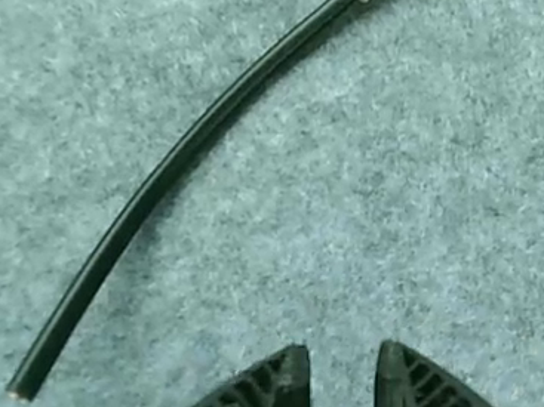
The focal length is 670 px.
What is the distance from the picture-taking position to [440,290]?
17.2 centimetres

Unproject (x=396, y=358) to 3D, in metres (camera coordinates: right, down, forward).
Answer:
(0.023, 0.029, 0.121)

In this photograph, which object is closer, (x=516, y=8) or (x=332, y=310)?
(x=332, y=310)

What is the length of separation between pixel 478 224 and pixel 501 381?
43 millimetres

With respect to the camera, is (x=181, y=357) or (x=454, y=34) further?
(x=454, y=34)

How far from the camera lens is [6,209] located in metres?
0.158

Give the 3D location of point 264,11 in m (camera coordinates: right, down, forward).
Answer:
(-0.002, -0.052, 0.183)

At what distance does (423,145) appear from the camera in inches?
7.18

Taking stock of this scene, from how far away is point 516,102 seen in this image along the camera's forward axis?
0.631 ft

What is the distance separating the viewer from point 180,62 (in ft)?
0.573

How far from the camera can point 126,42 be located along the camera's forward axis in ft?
0.569

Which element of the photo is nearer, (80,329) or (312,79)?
(80,329)

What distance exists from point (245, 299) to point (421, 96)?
0.076 meters

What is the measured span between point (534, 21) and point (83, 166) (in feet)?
0.455

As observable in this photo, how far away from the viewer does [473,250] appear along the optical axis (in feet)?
0.581

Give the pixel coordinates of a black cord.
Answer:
[162,178]

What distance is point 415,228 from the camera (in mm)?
175

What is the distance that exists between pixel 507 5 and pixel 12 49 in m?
0.138
